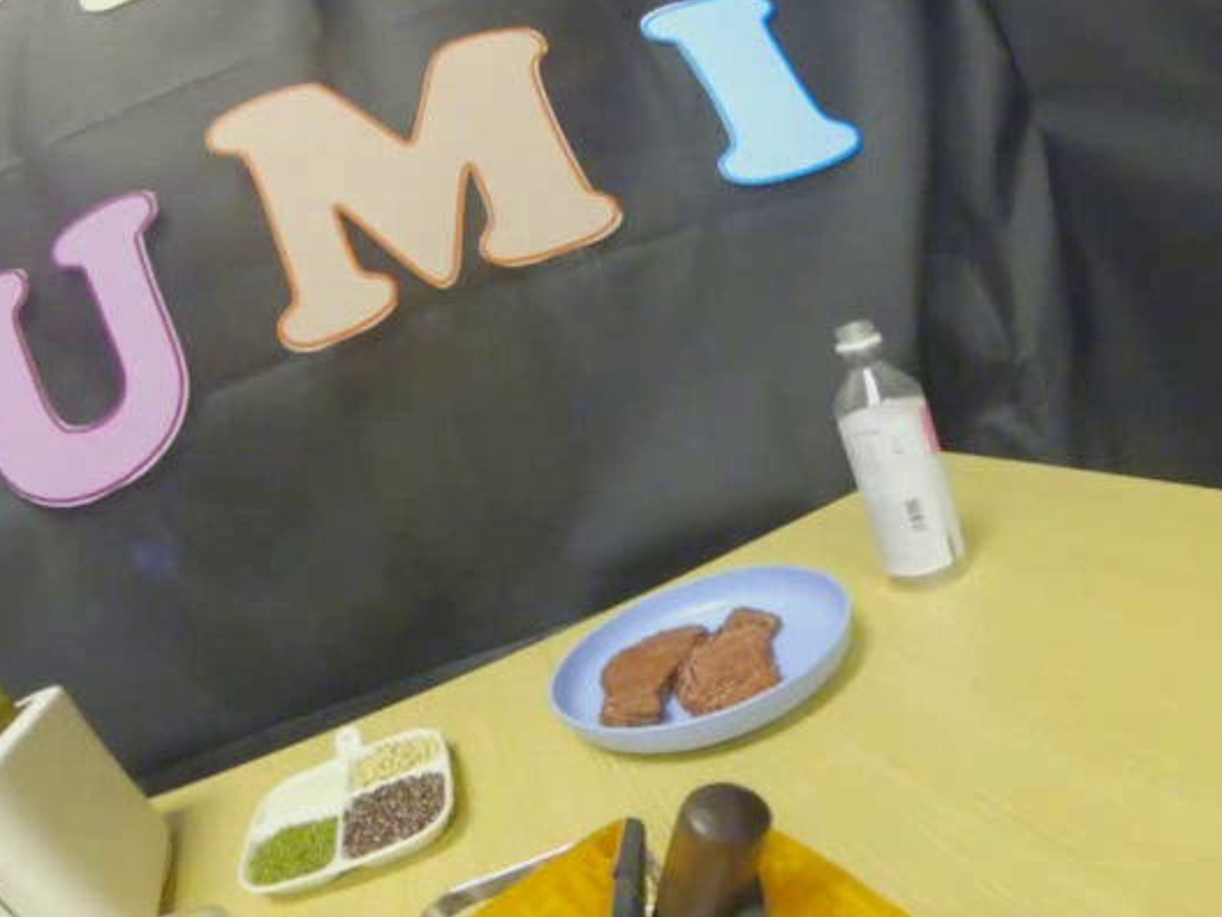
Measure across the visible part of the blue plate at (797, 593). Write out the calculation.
True span: about 20.6 cm
Edge pixels: (556, 711), (850, 613)
Apparent span = sqrt((850 - 556)^2 + (711 - 613)^2) = 310 px
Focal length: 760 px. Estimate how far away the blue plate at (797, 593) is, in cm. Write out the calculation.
Depth = focal length * true span / apparent span = 760 * 20.6 / 310 = 50.5 cm
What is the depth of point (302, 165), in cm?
60.4
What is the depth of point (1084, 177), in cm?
82.3
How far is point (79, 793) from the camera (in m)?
0.34
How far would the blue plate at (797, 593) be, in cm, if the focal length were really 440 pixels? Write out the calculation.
Depth = focal length * true span / apparent span = 440 * 20.6 / 310 = 29.2 cm
